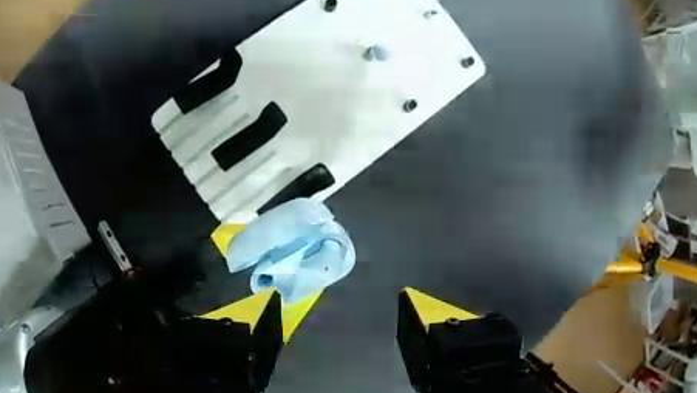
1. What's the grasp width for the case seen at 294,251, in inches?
1.8 in
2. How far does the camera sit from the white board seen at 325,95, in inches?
11.1 in
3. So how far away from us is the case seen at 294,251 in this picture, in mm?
133 mm
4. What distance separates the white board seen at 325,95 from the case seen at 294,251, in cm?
18.1 cm
